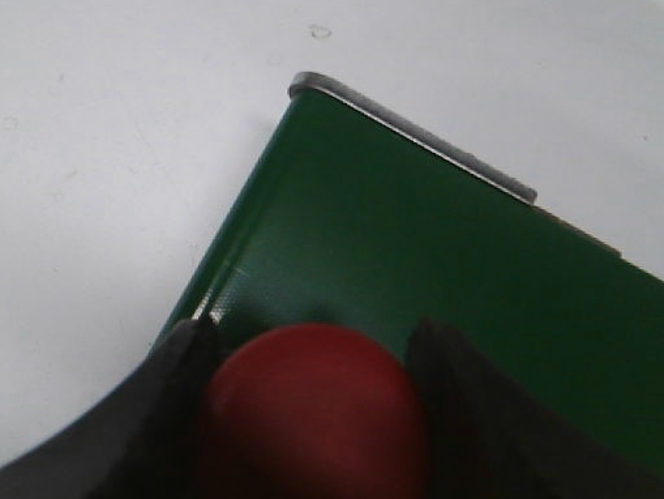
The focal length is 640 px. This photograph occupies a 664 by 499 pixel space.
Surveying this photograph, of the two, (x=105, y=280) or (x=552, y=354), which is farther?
(x=105, y=280)

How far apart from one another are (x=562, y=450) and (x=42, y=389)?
198 mm

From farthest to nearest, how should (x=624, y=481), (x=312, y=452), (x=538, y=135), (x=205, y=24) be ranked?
(x=538, y=135) → (x=205, y=24) → (x=312, y=452) → (x=624, y=481)

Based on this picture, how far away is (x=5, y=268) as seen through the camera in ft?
0.755

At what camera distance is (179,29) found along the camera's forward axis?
0.833 ft

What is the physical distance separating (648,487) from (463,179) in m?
0.130

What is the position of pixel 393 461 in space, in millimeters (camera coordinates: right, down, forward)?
(10, 33, 103)

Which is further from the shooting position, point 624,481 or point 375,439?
point 375,439

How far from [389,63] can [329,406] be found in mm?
198

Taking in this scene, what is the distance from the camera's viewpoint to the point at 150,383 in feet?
0.315

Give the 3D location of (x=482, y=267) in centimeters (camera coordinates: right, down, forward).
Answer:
(4.4, 0.5, 19.1)

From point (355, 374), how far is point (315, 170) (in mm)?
90

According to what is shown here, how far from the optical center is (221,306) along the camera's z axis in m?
0.176

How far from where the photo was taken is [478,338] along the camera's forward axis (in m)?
0.188

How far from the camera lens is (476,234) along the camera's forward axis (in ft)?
0.631

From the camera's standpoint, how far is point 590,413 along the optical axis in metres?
0.192

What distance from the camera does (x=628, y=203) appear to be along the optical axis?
28.4 centimetres

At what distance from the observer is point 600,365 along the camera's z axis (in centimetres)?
19.5

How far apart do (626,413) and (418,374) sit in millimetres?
103

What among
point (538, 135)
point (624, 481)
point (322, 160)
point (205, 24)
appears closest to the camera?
point (624, 481)

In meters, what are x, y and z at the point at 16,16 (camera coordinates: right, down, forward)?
(-0.122, -0.090, 0.242)
